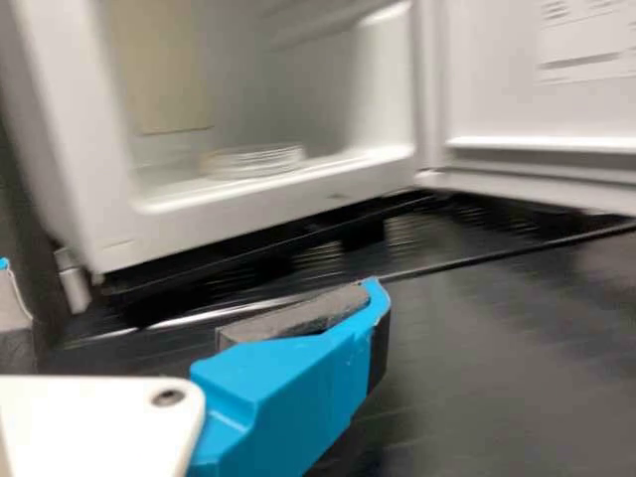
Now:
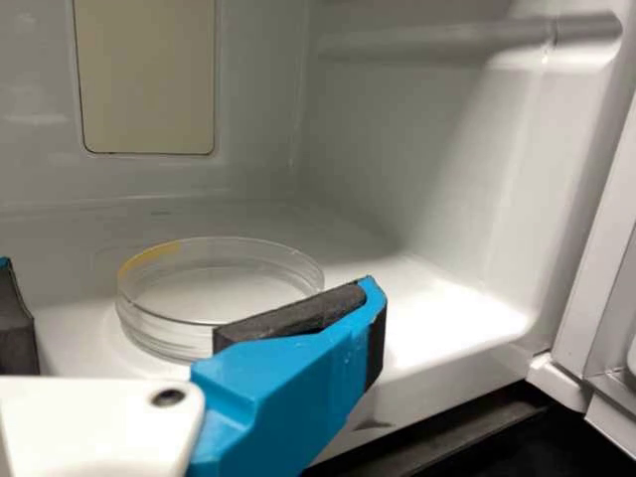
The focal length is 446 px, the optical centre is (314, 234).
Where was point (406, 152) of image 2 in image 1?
[332, 90]
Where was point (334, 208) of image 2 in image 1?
[298, 146]
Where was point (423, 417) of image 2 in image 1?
[363, 200]
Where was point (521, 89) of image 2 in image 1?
[376, 33]
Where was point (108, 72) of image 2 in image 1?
[141, 82]
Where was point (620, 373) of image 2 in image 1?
[451, 153]
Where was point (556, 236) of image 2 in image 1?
[409, 100]
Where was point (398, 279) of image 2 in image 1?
[342, 157]
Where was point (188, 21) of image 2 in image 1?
[181, 44]
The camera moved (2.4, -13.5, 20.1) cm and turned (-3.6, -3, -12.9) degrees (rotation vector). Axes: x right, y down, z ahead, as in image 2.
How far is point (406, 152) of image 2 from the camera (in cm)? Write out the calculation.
In image 1: (332, 90)
Lens distortion: small
With the camera's turn undone = (332, 90) rotated by (3.6, 3, 12.9) degrees = (392, 68)
Parallax in y = 68 − 152 = -84 px
Pixels from centre = 68 − 234 = -166 px
Depth = (focal length × move down − pixels from centre × move ahead) ÷ parallax = (446 × (-13.5) − (-166) × 20.1) ÷ (-84) = (-6021 − (-3336.6)) ÷ (-84) = -2684.4 ÷ (-84) = 32.0 cm
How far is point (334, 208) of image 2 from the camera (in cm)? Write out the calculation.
In image 1: (298, 146)
Lens distortion: small
With the camera's turn undone = (298, 146) rotated by (3.6, 3, 12.9) degrees = (345, 118)
Parallax in y = 118 − 208 = -90 px
Pixels from centre = 118 − 234 = -116 px
Depth = (focal length × move down − pixels from centre × move ahead) ÷ parallax = (446 × (-13.5) − (-116) × 20.1) ÷ (-90) = (-6021 − (-2331.6)) ÷ (-90) = -3689.4 ÷ (-90) = 41.0 cm
